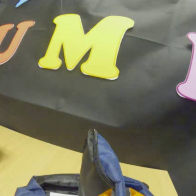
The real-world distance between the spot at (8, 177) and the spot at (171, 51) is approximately 74.0 cm.
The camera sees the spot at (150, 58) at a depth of 53.6 cm.
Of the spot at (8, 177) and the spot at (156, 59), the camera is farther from the spot at (156, 59).
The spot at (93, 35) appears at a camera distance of 59.1 cm.
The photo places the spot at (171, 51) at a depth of 51.2 cm.
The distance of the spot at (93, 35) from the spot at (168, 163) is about 69.0 cm.
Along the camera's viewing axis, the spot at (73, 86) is 61.9 cm out.
